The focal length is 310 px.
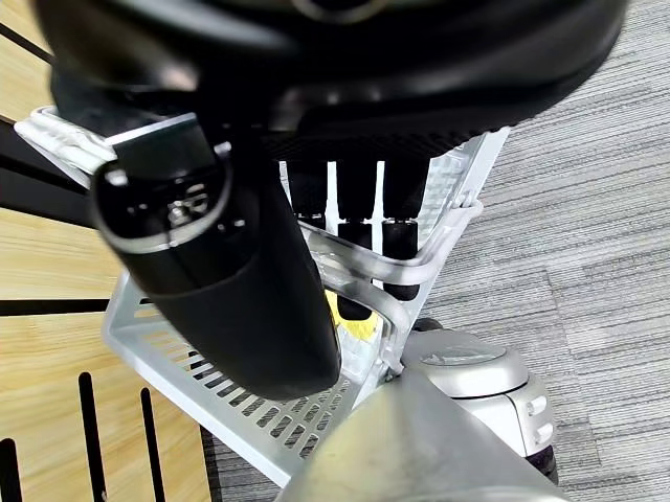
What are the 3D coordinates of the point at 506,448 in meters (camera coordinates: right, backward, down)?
(0.065, -0.119, 0.071)

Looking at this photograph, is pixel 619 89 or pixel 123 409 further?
pixel 619 89

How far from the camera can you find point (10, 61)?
366 mm

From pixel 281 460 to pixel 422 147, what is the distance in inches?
10.18

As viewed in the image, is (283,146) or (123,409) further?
(123,409)

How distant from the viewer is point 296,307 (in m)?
0.07

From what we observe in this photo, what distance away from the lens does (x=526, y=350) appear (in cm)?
55.1

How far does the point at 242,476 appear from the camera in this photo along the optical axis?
2.032 feet

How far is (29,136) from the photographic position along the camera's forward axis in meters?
0.19

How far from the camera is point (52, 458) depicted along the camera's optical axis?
32.4 cm

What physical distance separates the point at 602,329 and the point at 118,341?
0.70 metres

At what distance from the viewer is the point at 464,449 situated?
0.11 metres

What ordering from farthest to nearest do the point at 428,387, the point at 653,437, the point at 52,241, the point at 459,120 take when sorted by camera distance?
1. the point at 653,437
2. the point at 52,241
3. the point at 428,387
4. the point at 459,120

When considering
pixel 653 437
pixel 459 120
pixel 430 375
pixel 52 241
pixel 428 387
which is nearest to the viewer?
pixel 459 120

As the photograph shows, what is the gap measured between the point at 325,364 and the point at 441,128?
6.7cm

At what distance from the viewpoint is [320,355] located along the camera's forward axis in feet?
0.29

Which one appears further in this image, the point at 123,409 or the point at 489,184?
the point at 489,184

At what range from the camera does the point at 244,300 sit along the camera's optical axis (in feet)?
0.21

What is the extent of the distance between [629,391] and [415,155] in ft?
2.24

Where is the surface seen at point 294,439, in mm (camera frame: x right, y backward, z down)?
(-33, -266, 150)

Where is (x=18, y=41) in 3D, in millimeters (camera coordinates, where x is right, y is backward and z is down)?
(-393, -381, -274)

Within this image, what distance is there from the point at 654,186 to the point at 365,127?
72.4 cm

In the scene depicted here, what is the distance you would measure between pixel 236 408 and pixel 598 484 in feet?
2.01
